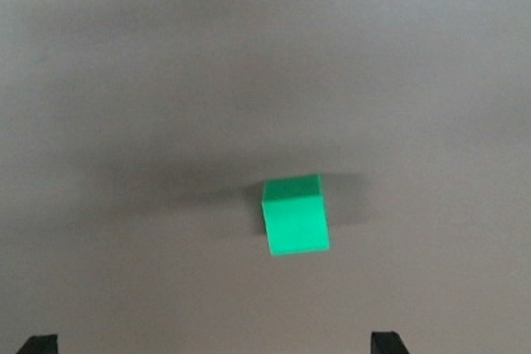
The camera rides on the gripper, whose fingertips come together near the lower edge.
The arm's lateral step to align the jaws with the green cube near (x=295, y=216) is 0.040 m to the right.
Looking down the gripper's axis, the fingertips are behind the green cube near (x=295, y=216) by 0.158 m.
